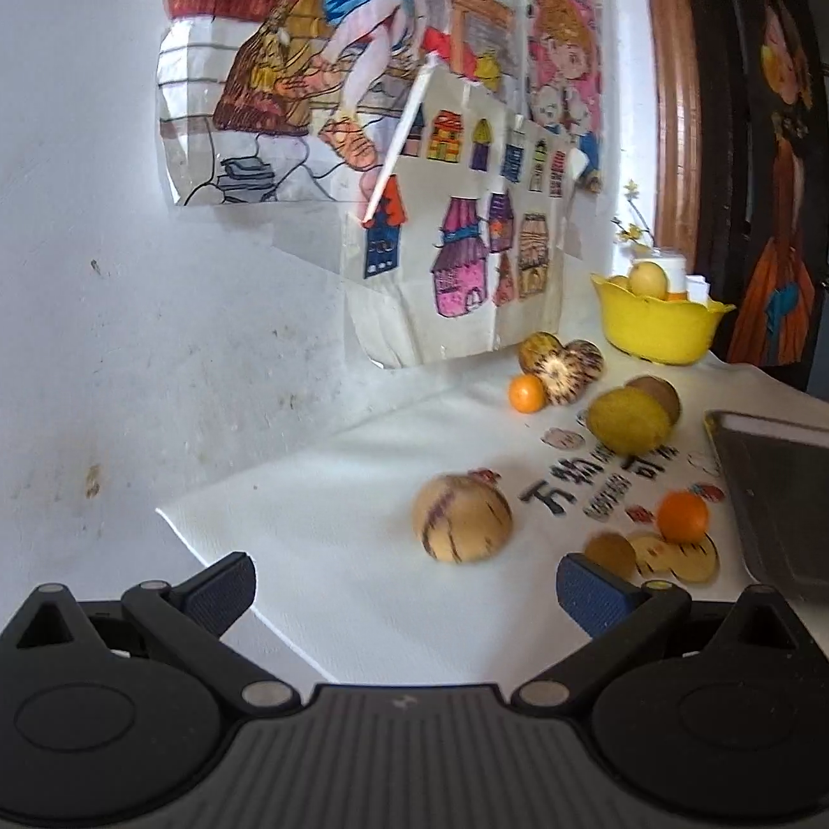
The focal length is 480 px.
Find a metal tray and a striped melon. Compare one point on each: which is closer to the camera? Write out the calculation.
Metal tray: pixel (810, 511), depth ≈ 26.7 cm
Striped melon: pixel (462, 518), depth ≈ 22.1 cm
Depths: 22.1 < 26.7
Closer to the camera: striped melon
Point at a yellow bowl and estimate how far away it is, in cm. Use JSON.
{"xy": [657, 332], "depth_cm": 55.0}
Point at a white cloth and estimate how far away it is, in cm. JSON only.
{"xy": [351, 511], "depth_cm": 27.5}
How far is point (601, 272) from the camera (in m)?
0.67
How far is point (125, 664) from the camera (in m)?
0.06
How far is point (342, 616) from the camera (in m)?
0.20
